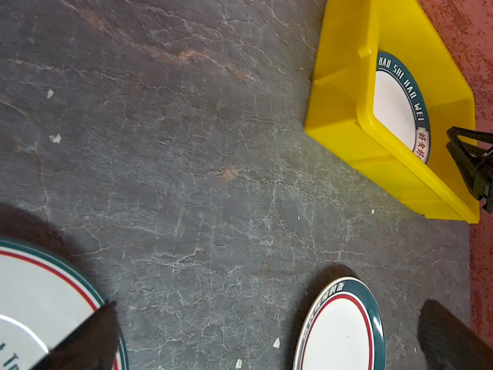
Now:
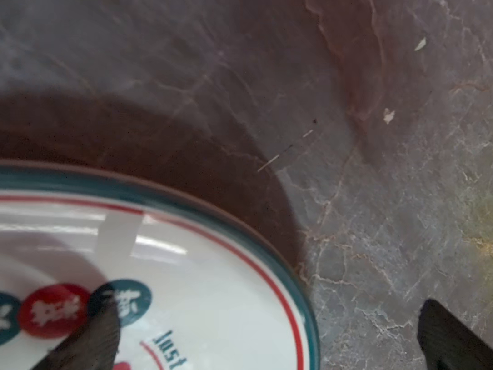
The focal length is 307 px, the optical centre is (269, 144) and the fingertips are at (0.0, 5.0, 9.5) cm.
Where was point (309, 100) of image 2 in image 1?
out of view
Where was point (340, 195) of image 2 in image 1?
[51, 198]
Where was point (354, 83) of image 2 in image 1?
[9, 134]
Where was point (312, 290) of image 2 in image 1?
[77, 265]
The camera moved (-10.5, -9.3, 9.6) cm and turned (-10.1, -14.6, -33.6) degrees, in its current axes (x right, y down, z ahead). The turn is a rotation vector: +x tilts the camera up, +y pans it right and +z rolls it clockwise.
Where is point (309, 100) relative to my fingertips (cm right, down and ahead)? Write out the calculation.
Same point in image 1: out of view, so can't triangulate
Estimated depth ≈ 11.0 cm
Right of the camera = (x - centre x) * depth / focal length = (309 - 269) * 11.0 / 307 = 1.4 cm
Down from the camera = (y - centre y) * depth / focal length = (100 - 144) * 11.0 / 307 = -1.6 cm
From the fingertips = (right, down, depth) - fingertips = (1.4, -1.6, 11.0) - (0.0, 5.0, 9.5) = (1.4, -6.6, 1.5) cm
Would closing now pinch that exact spot? no
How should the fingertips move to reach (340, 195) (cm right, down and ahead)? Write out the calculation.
Same point in image 1: (51, 198)
Lens distortion: small
With the camera's turn undone = (51, 198) rotated by (10.1, 14.6, 33.6) degrees = (167, 49)
Disparity in x = 167 - 340 = -173 px
Pixels from centre = 167 - 269 = -102 px
Depth = (focal length * move right - pixels from centre * move ahead) / disparity = (307 * (-10.5) - (-102) * 9.6) / (-173) = (-3223.5 - (-979.2)) / (-173) = -2244.3 / (-173) = 13.0 cm
Right of the camera = (x - centre x) * depth / focal length = (340 - 269) * 13.0 / 307 = 3.0 cm
Down from the camera = (y - centre y) * depth / focal length = (195 - 144) * 13.0 / 307 = 2.2 cm
From the fingertips = (right, down, depth) - fingertips = (3.0, 2.2, 13.0) - (0.0, 5.0, 9.5) = (3.0, -2.8, 3.5) cm
Would closing now pinch that exact spot? no
